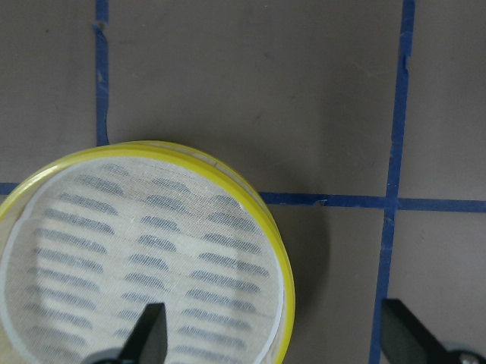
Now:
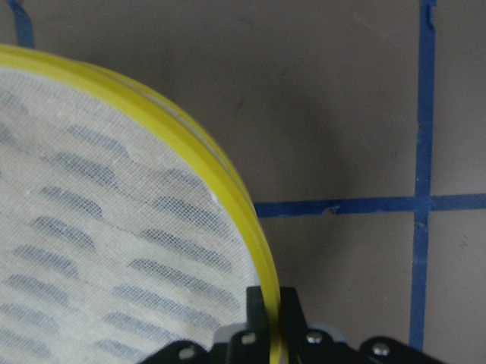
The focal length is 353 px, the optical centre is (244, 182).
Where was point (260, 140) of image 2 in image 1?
[270, 145]
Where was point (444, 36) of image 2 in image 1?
[415, 78]
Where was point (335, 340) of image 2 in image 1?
on the gripper
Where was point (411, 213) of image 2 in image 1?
[382, 210]
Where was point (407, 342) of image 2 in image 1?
[373, 312]
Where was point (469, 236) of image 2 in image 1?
[426, 232]
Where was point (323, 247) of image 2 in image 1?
[312, 231]
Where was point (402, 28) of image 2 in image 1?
[384, 70]
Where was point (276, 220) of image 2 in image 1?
[278, 206]
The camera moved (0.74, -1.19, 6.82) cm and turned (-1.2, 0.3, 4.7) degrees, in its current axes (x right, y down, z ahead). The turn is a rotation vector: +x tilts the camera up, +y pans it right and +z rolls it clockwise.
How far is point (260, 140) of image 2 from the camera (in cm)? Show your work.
Same point in image 1: (270, 145)
Lens distortion: small
Corrected for the turn = (270, 145) rotated by (1.2, -0.3, -4.7) degrees = (265, 136)
Disparity in x = 265 - 260 = 5 px, too small to triangulate
Depth by eye ≈ 21.5 cm
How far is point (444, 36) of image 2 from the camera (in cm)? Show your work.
Same point in image 1: (415, 78)
Lens distortion: small
Corrected for the turn = (415, 78) rotated by (1.2, -0.3, -4.7) degrees = (404, 56)
Disparity in x = 404 - 444 = -40 px
Pixels from centre = 404 - 244 = 160 px
Depth = (focal length · move right - pixels from centre · move ahead) / disparity = (353 · 0.74 - 160 · 6.82) / (-40) = (261.22 - 1091.2) / (-40) = -829.98 / (-40) = 20.7 cm
